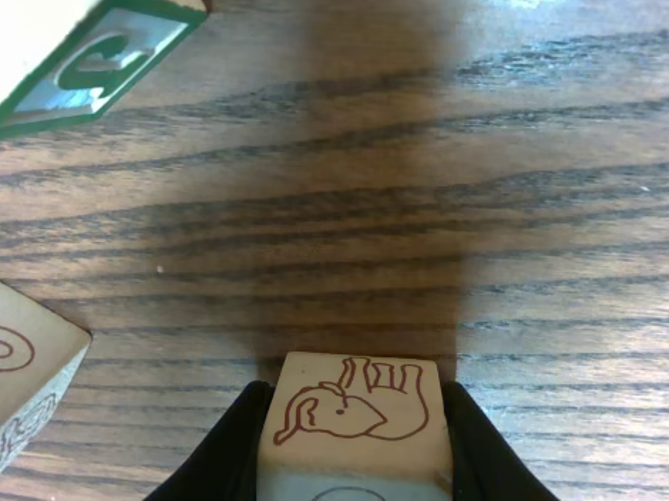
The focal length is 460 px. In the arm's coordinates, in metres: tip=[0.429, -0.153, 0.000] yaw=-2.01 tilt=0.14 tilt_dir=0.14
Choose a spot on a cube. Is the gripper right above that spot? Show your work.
Cube: pixel (356, 436)
Going straight down, the gripper lands at: (340, 392)
Error right in the image ≈ 0.004 m
Error up in the image ≈ 0.010 m, ignoring height (the point only appears below the landing spot because of the viewpoint)
Image right, in the arm's axes = (cos(yaw), sin(yaw)) = (cos(-2.01), sin(-2.01)) = (-0.425, -0.905)
Image up, in the arm's axes = (-sin(yaw), cos(yaw)) = (0.905, -0.425)
Move = error right × image right + error up × image up = 0.004 × (-0.425, -0.905) + 0.010 × (0.905, -0.425) = (0.007, -0.008) m
New position = tip + move = (0.429, -0.153) + (0.007, -0.008) = (0.436, -0.161) m
Length of the move = √(0.007² + (-0.008)²) = 0.011 m
Lined up (within 0.02 m)? 0.011 < 0.02, so yes
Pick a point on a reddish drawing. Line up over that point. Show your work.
Reddish drawing: pixel (346, 407)
Going straight down, the gripper lands at: (340, 392)
Error right in the image ≈ 0.002 m
Error up in the image ≈ 0.010 m, ignoring height (the point only appears below the landing spot because of the viewpoint)
Image right, in the arm's axes = (cos(yaw), sin(yaw)) = (cos(-2.01), sin(-2.01)) = (-0.425, -0.905)
Image up, in the arm's axes = (-sin(yaw), cos(yaw)) = (0.905, -0.425)
Move = error right × image right + error up × image up = 0.002 × (-0.425, -0.905) + 0.010 × (0.905, -0.425) = (0.008, -0.006) m
New position = tip + move = (0.429, -0.153) + (0.008, -0.006) = (0.437, -0.159) m
Length of the move = √(0.008² + (-0.006)²) = 0.010 m
Lined up before the move (within 0.02 m)? 0.010 < 0.02, so yes
